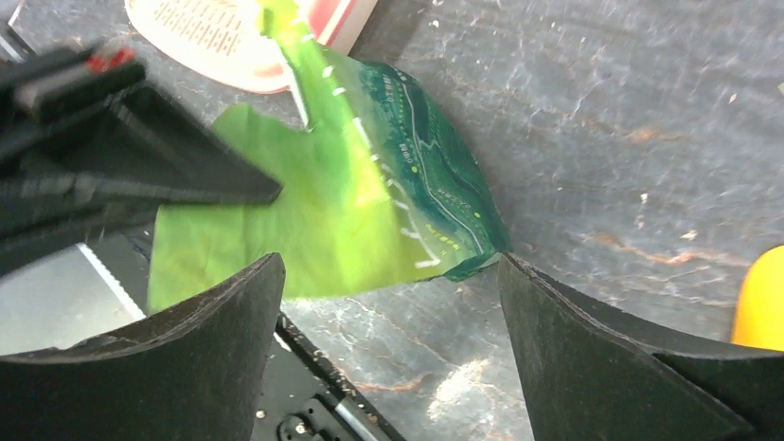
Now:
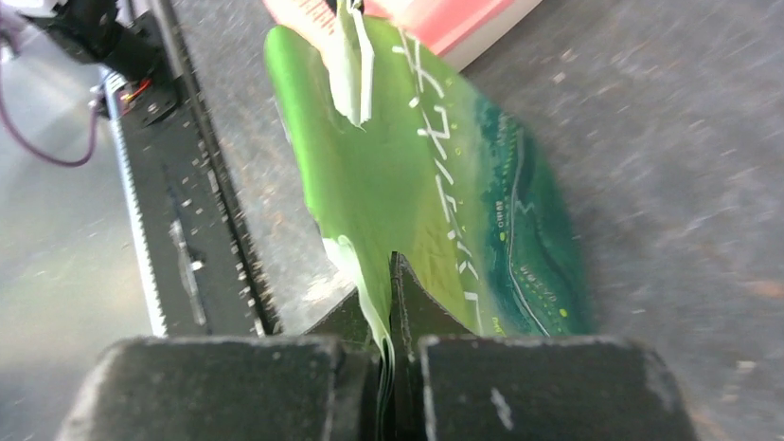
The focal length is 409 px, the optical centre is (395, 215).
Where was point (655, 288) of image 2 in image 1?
[566, 166]
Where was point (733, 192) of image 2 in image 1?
[597, 70]
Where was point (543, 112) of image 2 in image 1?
[434, 56]
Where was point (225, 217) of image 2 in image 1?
hidden
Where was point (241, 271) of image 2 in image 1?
hidden
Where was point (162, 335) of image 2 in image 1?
hidden
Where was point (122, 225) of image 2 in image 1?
[105, 298]
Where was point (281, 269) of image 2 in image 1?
hidden
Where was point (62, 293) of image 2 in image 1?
hidden
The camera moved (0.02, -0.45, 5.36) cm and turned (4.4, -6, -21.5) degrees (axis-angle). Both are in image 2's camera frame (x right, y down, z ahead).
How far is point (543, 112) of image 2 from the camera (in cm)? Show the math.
Same point in image 1: (434, 56)
Lens distortion: small
Corrected for the turn = (434, 56) rotated by (-4.4, 6, 21.5) degrees = (525, 120)
Shift in x = 525 − 543 = -18 px
Pixels from centre = 525 − 395 = 130 px
Depth = (focal length × move right − pixels from centre × move ahead) / shift = (409 × 0.02 − 130 × 5.36) / (-18) = (8.18 − 696.8) / (-18) = -688.62 / (-18) = 38.3 cm
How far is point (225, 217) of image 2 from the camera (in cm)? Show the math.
Same point in image 1: hidden, so can't triangulate
Depth by eye ≈ 47.0 cm
